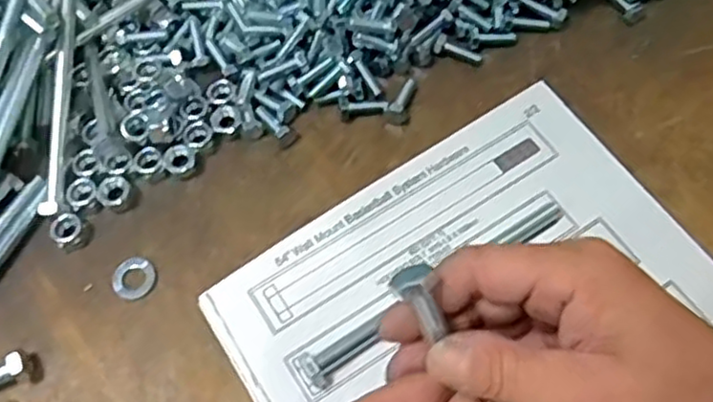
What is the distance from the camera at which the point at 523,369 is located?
0.736ft

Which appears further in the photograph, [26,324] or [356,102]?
[356,102]

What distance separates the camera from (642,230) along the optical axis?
0.36 metres

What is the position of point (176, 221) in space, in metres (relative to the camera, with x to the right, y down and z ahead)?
(-0.104, 0.012, 0.396)

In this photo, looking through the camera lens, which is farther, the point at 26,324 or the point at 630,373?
the point at 26,324

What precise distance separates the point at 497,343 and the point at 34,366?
253 mm

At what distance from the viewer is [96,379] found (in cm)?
35.8

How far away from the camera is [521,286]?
23.4 centimetres

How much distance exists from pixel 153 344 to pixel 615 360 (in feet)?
0.80

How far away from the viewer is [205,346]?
36.6 cm

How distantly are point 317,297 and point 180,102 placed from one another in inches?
5.97

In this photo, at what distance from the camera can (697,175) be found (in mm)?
399

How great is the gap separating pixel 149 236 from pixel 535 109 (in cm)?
23.2

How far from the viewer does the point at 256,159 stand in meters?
0.41

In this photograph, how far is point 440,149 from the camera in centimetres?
38.5

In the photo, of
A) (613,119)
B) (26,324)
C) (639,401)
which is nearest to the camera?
(639,401)

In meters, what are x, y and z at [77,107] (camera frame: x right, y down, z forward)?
(-0.169, -0.057, 0.418)

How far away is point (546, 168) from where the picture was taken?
379mm

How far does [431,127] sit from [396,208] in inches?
2.80

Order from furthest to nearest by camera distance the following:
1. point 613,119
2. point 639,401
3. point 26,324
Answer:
1. point 613,119
2. point 26,324
3. point 639,401

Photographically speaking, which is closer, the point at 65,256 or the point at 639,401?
the point at 639,401

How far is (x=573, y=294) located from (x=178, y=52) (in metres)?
0.30

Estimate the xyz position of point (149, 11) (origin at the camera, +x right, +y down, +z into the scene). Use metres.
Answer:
(-0.132, -0.121, 0.440)
